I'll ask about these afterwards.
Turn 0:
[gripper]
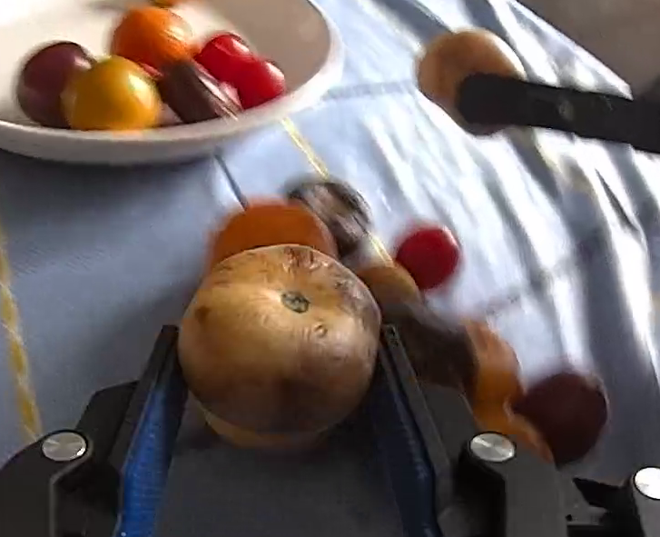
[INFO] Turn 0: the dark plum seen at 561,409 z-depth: 17.7 cm
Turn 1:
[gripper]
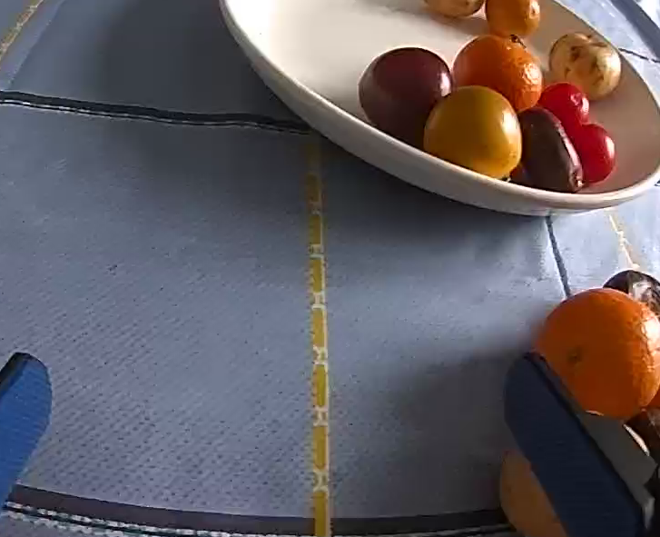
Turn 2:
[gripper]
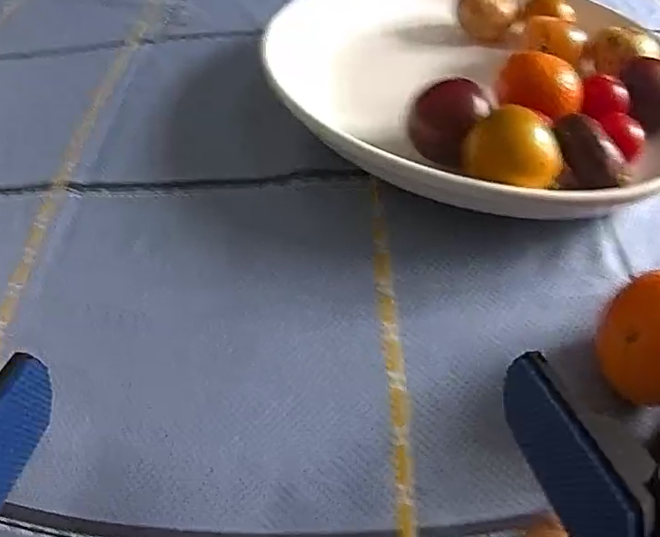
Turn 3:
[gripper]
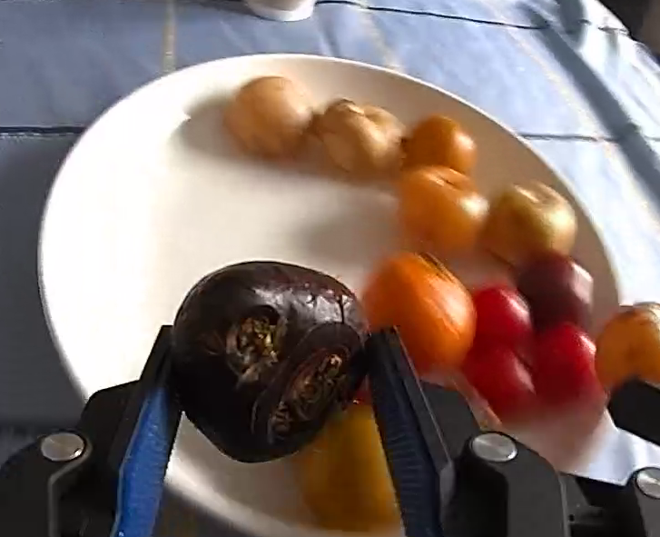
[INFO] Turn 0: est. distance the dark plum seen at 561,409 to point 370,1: 40.0 cm
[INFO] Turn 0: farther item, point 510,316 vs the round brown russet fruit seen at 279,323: Point 510,316
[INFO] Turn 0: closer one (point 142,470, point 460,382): Point 142,470
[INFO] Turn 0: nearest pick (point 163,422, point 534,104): Point 163,422
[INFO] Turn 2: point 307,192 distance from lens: 25.7 cm
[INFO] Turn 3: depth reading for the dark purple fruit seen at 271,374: 10.1 cm
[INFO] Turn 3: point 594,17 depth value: 51.2 cm
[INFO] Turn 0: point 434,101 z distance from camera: 20.5 cm
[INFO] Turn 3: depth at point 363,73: 30.8 cm
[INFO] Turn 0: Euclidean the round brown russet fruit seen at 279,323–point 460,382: 8.1 cm
